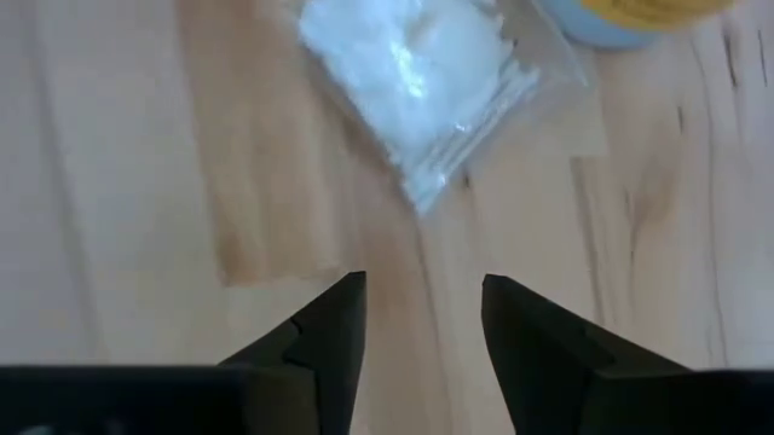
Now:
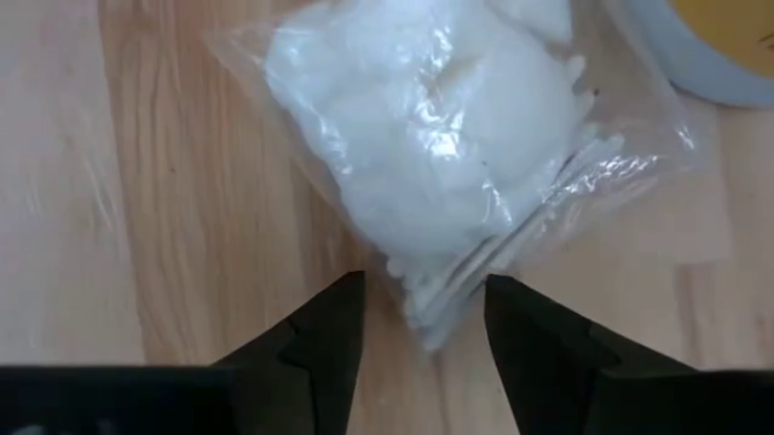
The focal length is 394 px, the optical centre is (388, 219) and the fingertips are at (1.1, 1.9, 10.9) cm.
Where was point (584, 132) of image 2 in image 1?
[509, 66]
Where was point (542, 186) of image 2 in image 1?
[483, 103]
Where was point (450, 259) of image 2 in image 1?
[431, 148]
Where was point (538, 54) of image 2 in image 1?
[475, 13]
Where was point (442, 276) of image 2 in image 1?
[427, 162]
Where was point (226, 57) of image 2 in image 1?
[274, 17]
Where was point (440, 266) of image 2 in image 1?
[425, 153]
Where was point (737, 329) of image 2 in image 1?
[612, 202]
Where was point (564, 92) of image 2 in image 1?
[492, 39]
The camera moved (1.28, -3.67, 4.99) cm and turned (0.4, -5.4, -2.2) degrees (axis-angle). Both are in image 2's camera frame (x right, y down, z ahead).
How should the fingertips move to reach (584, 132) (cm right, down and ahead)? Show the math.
Match in image 1: (509, 66)
Lens distortion: small
Without the rotation = (509, 66) rotated by (-0.4, 5.4, 2.2) degrees = (557, 69)
Shift in y = 69 − 132 = -63 px
Pixels from centre = 69 − 219 = -150 px
Depth = (focal length × move down − pixels from centre × move ahead) ÷ shift = (394 × (-3.67) − (-150) × 4.99) ÷ (-63) = (-1445.98 − (-748.5)) ÷ (-63) = -697.48 ÷ (-63) = 11.1 cm
Right of the camera = (x − centre x) × depth ÷ focal length = (584 − 388) × 11.1 ÷ 394 = 5.5 cm
Down from the camera = (y − centre y) × depth ÷ focal length = (132 − 219) × 11.1 ÷ 394 = -2.5 cm
Offset = (right, down, depth) − fingertips = (5.5, -2.5, 11.1) − (1.1, 1.9, 10.9) = (4.4, -4.4, 0.2) cm
Would closing now pinch that exact spot? no
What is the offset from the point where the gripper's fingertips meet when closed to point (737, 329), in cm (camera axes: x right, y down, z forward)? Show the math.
Match in image 1: (612, 202)
Lens distortion: small
Without the rotation = (612, 202) rotated by (-0.4, 5.4, 2.2) degrees = (664, 214)
Shift in y = 214 − 329 = -115 px
Pixels from centre = 214 − 219 = -5 px
Depth = (focal length × move down − pixels from centre × move ahead) ÷ shift = (394 × (-3.67) − (-5) × 4.99) ÷ (-115) = (-1445.98 − (-24.95)) ÷ (-115) = -1421.03 ÷ (-115) = 12.4 cm
Right of the camera = (x − centre x) × depth ÷ focal length = (737 − 388) × 12.4 ÷ 394 = 11.0 cm
Down from the camera = (y − centre y) × depth ÷ focal length = (329 − 219) × 12.4 ÷ 394 = 3.5 cm
Offset = (right, down, depth) − fingertips = (11.0, 3.5, 12.4) − (1.1, 1.9, 10.9) = (9.9, 1.6, 1.5) cm
Would closing now pinch that exact spot? no
